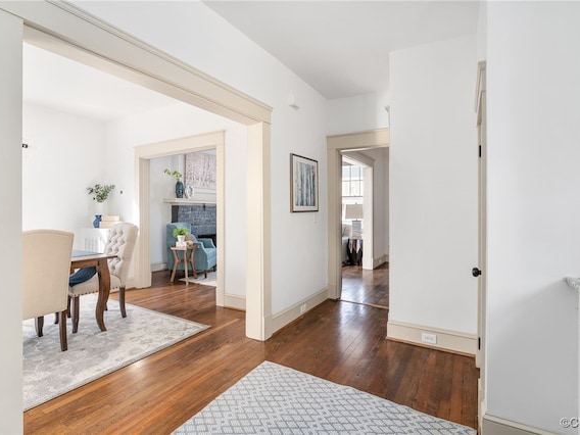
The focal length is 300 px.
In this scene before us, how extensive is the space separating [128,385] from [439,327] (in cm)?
263

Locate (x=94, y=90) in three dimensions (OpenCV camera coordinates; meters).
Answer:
(-2.59, -1.68, 4.08)

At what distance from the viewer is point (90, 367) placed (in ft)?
8.04

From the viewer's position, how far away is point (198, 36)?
7.61 ft

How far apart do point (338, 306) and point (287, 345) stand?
1338mm

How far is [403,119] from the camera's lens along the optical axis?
9.61 feet

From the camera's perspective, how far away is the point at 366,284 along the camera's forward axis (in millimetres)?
5219

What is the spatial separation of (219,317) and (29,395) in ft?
5.98

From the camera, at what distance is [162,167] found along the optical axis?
613 cm

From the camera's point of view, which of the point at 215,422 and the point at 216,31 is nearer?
the point at 215,422

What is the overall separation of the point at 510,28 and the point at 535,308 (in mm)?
1371

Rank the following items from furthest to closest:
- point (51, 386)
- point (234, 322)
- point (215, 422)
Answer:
point (234, 322), point (51, 386), point (215, 422)

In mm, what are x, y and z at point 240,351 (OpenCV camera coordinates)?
(-443, 1209, 2736)

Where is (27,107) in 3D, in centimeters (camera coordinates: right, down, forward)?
(-390, -163, 459)

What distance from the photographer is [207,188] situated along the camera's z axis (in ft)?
23.3

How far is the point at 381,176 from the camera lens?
23.9 feet

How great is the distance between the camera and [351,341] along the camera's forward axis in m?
2.92

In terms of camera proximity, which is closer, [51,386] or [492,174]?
[492,174]

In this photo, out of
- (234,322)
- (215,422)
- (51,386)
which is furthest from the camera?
(234,322)

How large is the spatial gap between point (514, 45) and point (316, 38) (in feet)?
5.95

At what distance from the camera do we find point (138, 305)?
13.3 feet

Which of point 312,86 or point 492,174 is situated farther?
point 312,86

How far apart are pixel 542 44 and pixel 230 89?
2100 mm
